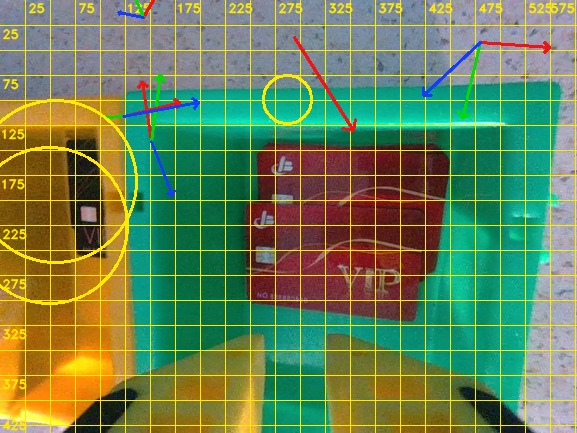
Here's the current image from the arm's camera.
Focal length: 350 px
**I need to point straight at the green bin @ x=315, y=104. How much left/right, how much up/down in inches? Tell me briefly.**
About 0.2 inches to the right and 2.3 inches up.

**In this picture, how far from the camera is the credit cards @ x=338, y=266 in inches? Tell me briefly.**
The credit cards @ x=338, y=266 sits about 6.7 inches away.

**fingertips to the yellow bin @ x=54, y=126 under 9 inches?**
Yes

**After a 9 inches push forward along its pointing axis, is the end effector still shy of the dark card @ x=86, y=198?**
No

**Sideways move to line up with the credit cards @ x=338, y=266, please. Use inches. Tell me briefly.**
That's 0.9 inches to the right.

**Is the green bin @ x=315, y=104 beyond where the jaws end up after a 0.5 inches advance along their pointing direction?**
Yes

